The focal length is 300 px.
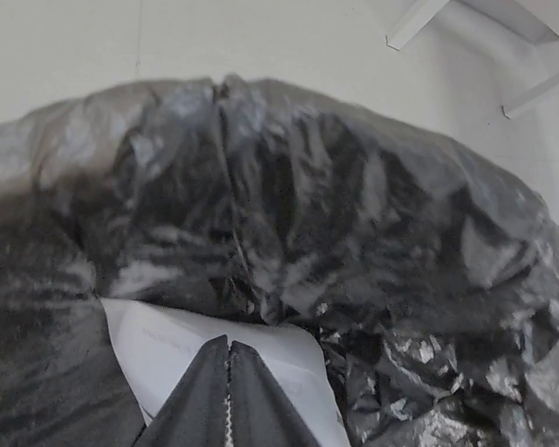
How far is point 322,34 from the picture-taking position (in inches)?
15.72

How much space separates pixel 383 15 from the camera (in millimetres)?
473

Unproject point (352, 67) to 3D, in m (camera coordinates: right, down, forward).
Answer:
(0.114, -0.223, 0.406)

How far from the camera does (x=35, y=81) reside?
23.5cm

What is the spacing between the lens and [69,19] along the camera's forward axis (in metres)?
0.26

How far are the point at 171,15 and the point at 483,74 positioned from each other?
65.7cm

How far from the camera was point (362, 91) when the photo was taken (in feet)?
1.32

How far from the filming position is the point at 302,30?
386mm

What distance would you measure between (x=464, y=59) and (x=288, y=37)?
441 mm

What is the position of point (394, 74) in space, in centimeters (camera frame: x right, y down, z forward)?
(19.0, -22.9, 43.9)

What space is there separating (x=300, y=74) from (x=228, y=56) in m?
0.10

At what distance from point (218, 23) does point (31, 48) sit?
239 mm

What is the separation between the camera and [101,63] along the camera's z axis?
0.879ft

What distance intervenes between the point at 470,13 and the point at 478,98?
1.141 ft

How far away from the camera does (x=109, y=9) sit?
0.28 meters

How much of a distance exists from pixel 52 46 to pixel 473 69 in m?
0.77

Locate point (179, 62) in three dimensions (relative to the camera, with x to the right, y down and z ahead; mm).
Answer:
(-112, -187, 304)

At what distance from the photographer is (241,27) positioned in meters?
0.35
